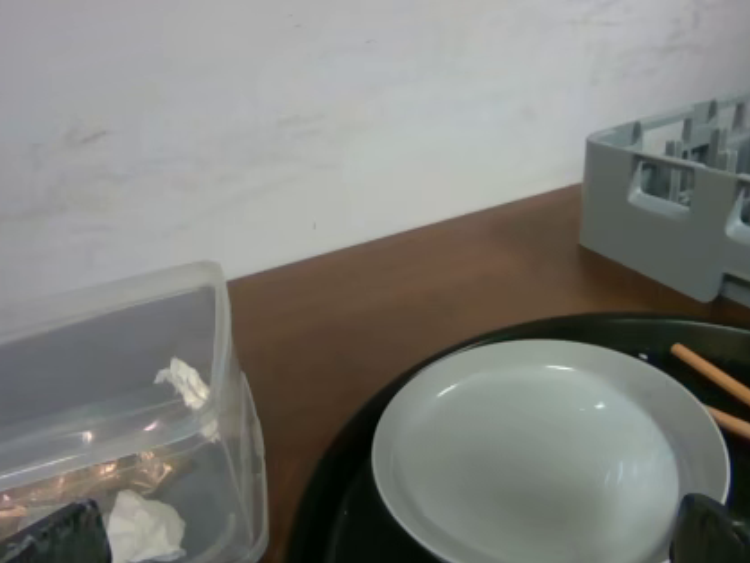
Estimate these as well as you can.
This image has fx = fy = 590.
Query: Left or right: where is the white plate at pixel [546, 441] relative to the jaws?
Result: right
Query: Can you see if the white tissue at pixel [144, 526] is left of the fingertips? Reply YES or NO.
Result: YES
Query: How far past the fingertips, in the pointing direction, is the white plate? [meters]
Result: 0.209 meters
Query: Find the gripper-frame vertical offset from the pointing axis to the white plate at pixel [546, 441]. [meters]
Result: down by 0.143 meters
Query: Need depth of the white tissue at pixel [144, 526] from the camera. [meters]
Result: 0.287 meters
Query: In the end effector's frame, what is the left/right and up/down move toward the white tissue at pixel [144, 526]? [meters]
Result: left by 0.124 meters, down by 0.144 meters
